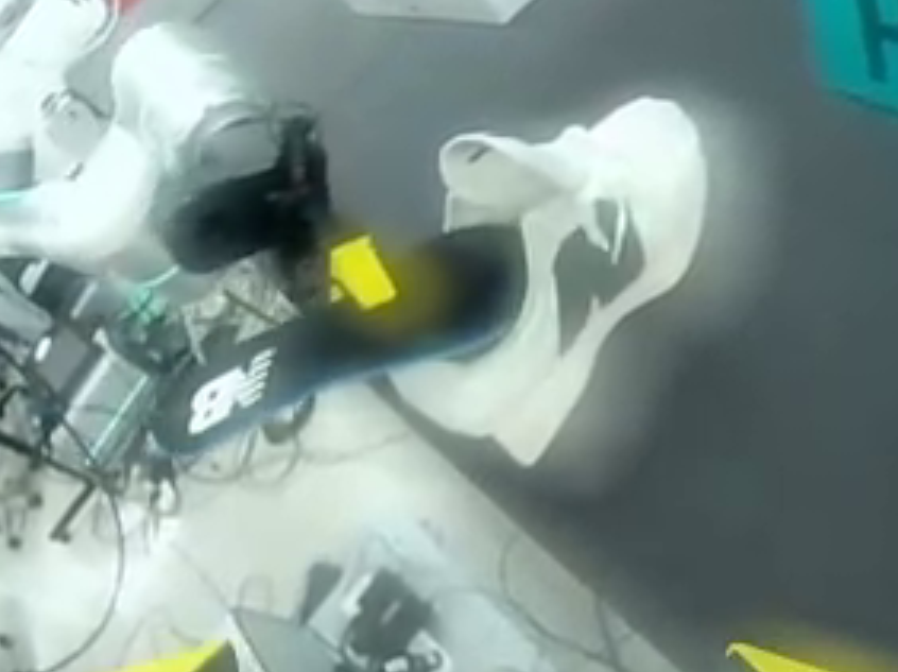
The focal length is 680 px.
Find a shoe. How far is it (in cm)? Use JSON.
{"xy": [606, 205], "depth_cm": 39.0}
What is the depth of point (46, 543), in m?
2.263
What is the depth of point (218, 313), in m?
2.044
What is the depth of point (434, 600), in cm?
117.3
